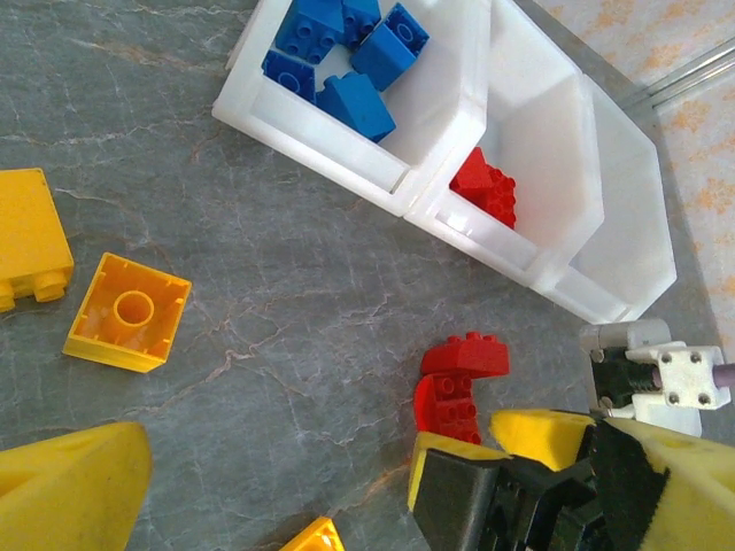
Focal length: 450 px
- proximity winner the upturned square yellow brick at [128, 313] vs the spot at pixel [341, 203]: the upturned square yellow brick at [128, 313]
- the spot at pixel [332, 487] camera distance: 8.9 inches
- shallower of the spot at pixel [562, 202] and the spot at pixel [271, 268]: the spot at pixel [271, 268]
